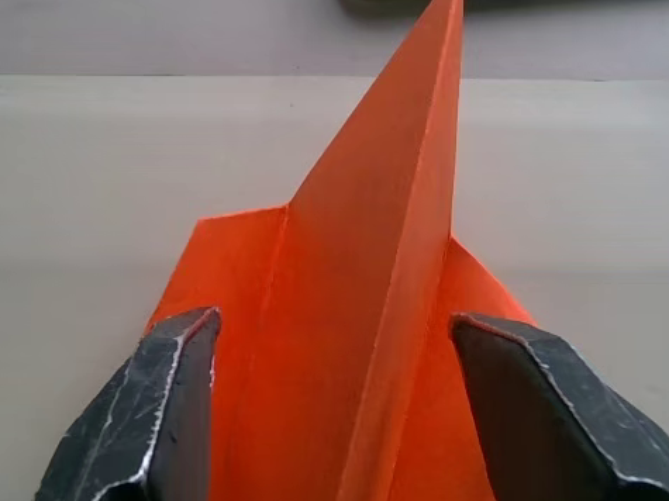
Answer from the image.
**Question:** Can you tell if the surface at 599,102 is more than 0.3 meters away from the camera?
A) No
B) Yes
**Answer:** A

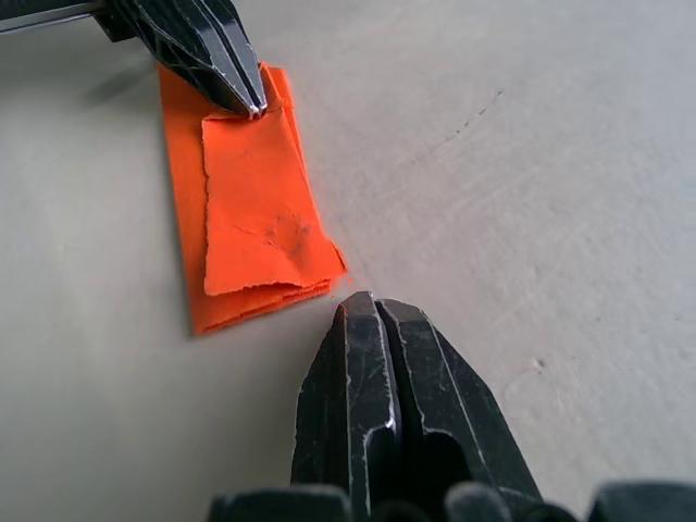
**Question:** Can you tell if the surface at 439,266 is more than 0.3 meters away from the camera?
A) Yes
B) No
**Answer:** B

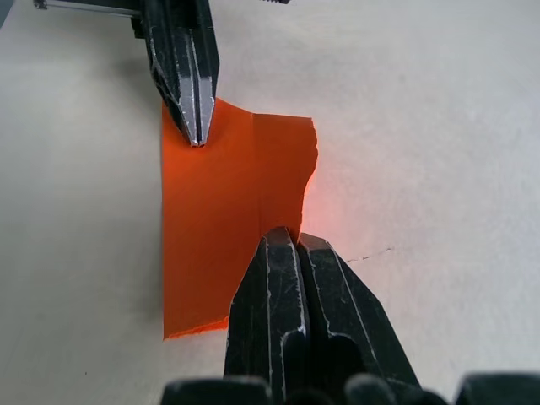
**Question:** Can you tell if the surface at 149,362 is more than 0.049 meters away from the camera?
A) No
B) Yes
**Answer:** B

